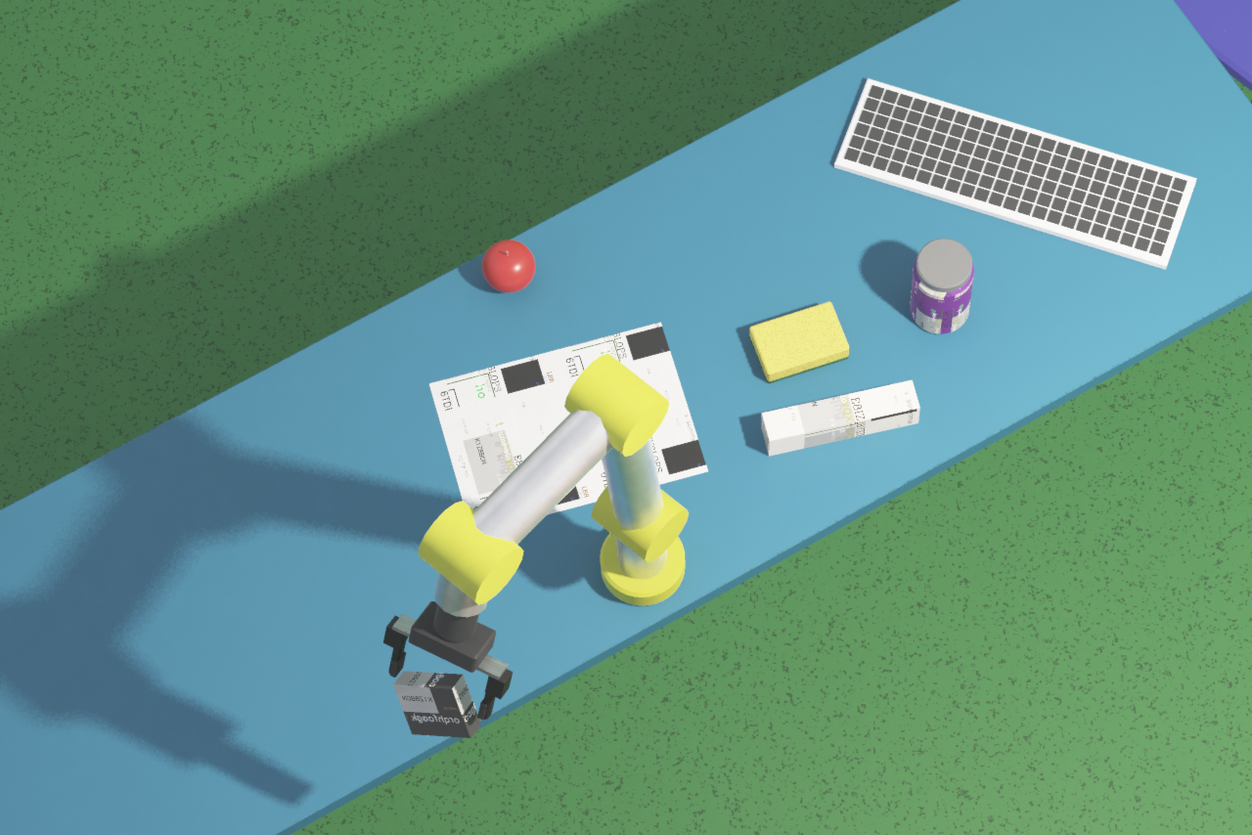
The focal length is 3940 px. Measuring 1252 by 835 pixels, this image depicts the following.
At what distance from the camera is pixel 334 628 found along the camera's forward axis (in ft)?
15.520

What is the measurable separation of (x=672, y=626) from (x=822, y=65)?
2.992 ft

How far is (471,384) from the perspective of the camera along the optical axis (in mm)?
4858

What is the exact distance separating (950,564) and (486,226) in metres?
0.846

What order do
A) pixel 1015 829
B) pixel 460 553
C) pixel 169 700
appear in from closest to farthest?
1. pixel 460 553
2. pixel 169 700
3. pixel 1015 829

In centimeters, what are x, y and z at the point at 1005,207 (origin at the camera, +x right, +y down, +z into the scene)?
(47.3, -26.2, 492.2)

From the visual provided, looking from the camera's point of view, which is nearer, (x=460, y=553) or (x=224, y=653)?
(x=460, y=553)

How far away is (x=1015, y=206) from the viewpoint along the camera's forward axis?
4921mm

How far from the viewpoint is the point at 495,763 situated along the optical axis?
5.384m

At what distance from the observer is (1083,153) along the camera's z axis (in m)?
4.949

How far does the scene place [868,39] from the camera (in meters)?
5.834

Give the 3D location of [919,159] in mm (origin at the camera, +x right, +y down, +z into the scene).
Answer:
(369, -324, 4952)

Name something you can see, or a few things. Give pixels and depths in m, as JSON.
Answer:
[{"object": "keyboard", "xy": [1016, 173], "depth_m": 4.940}, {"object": "box", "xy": [840, 417], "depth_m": 4.776}]

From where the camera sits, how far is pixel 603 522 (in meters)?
4.591

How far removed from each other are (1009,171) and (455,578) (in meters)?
1.078

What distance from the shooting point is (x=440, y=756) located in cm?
539.0

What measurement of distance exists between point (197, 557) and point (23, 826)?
0.389 metres
